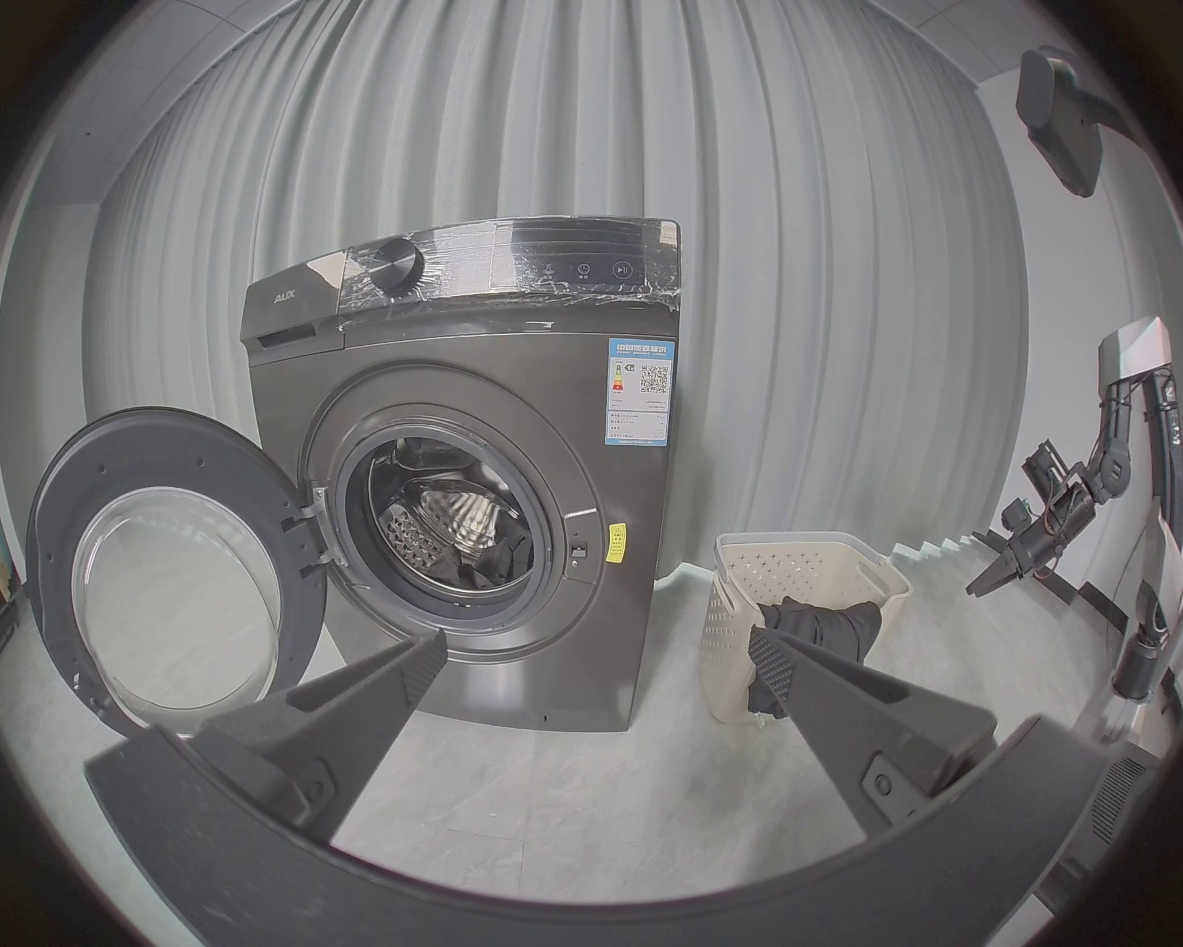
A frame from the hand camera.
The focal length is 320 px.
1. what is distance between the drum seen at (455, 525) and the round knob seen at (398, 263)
Roughly 57.6 centimeters in a straight line.
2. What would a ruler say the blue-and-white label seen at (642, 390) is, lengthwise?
11.0 centimeters or so.
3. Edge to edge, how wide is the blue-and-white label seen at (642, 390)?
The blue-and-white label seen at (642, 390): about 6.6 centimeters.
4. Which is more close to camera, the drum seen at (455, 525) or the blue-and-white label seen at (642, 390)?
The blue-and-white label is in front.
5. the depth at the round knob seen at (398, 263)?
I'd estimate 26.2 centimeters.
